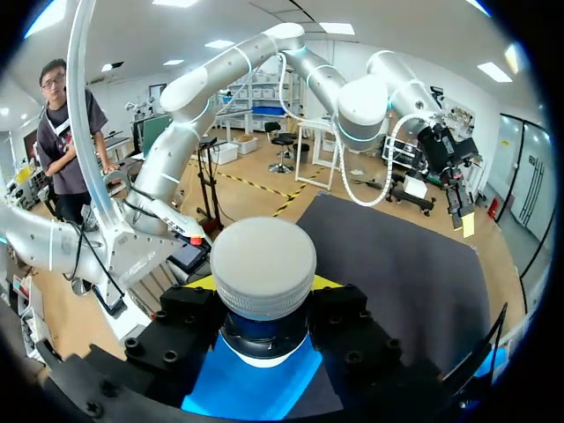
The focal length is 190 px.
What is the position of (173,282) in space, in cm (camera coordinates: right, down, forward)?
(-31.3, 24.2, 49.8)

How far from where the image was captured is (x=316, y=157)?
2764 mm

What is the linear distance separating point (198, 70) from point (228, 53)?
94 mm

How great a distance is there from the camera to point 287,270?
70 mm

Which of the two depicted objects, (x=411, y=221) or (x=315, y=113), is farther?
(x=315, y=113)

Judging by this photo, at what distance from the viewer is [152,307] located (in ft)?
1.403

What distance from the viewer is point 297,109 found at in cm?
371.0

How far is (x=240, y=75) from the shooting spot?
417 mm

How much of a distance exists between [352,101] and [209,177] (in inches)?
50.58

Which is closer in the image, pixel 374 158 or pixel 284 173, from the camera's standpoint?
pixel 284 173

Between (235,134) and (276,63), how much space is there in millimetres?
1947

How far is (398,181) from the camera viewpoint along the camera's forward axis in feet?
7.142

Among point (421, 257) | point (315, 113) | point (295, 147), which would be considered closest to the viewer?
point (421, 257)

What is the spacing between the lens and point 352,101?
0.277m

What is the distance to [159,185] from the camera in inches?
15.80

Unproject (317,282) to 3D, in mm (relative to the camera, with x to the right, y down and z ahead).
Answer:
(27, 44, 100)

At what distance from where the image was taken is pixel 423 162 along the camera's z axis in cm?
166.0

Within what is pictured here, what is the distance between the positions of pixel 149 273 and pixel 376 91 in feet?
2.220

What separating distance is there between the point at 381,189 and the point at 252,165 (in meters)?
1.870

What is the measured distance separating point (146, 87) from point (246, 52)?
5797mm

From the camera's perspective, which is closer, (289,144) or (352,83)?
(352,83)

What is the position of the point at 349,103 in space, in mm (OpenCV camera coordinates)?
(140, -186, 279)

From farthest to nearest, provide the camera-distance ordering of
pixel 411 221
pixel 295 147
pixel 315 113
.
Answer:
pixel 315 113 > pixel 295 147 > pixel 411 221
